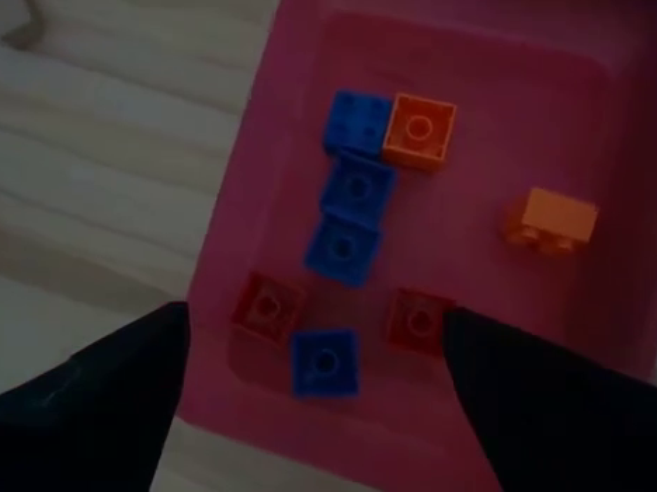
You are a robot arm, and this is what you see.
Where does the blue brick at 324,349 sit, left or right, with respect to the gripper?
I'd say right.
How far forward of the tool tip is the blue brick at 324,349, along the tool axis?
About 10.3 centimeters.
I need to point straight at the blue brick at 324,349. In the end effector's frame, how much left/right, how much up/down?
It's 1.3 centimeters to the right and 7.8 centimeters down in the gripper's frame.
